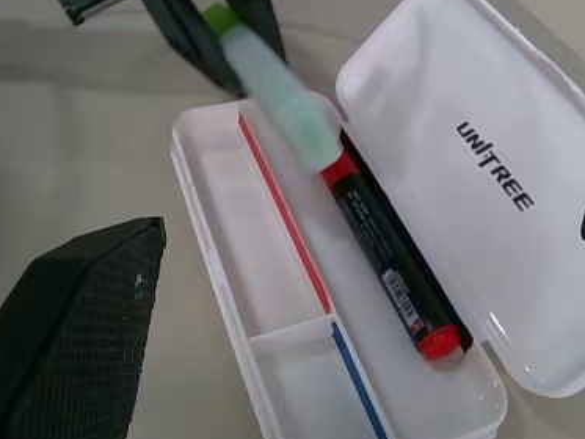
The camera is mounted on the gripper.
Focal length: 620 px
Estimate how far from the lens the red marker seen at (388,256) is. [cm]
roughly 26.4 cm
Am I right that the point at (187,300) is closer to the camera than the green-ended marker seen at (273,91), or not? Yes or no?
no
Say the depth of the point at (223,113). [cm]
roughly 31.8 cm
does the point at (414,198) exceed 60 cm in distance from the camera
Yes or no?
no
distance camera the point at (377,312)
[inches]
roughly 10.3 in
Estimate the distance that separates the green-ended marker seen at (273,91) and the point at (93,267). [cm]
roughly 16.5 cm
